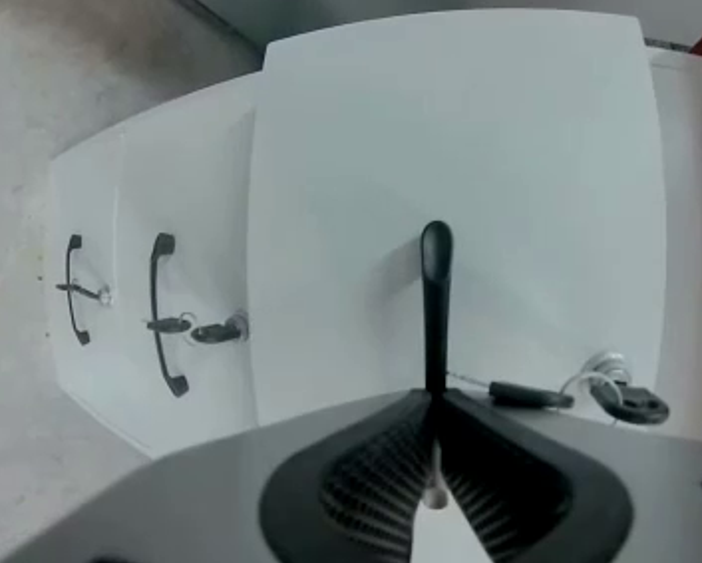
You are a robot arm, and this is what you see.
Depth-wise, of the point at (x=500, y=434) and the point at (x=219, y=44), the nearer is the point at (x=500, y=434).
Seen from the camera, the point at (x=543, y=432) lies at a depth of 2.6 inches.
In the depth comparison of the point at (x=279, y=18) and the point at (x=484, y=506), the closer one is the point at (x=484, y=506).
